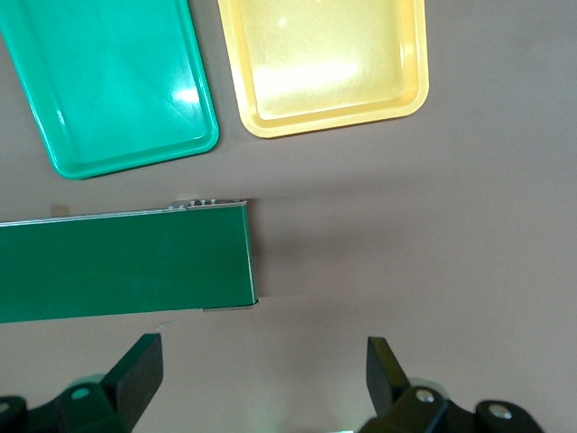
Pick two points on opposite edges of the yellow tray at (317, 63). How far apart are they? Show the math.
Physical size: about 26.9 cm
Opposite edges: (232, 68), (426, 68)
Apparent size = 426 - 232 = 194 px
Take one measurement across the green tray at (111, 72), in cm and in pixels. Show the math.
Physical size: about 24.9 cm
Opposite edges: (25, 93), (199, 55)
Apparent size = sqrt((199 - 25)^2 + (93 - 55)^2) = 178 px
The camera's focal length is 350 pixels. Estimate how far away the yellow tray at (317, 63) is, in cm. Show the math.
Distance = focal length * physical size / apparent size = 350 * 26.9 / 194 = 48.5 cm
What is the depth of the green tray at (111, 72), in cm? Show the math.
Distance = focal length * physical size / apparent size = 350 * 24.9 / 178 = 49.0 cm
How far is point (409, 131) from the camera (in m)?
0.521
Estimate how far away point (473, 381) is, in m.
0.633
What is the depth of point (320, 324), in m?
0.603
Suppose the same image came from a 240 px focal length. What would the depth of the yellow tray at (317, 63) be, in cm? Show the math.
Distance = focal length * physical size / apparent size = 240 * 26.9 / 194 = 33.3 cm
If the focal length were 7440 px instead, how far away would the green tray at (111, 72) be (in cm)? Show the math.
Distance = focal length * physical size / apparent size = 7440 * 24.9 / 178 = 1040.8 cm
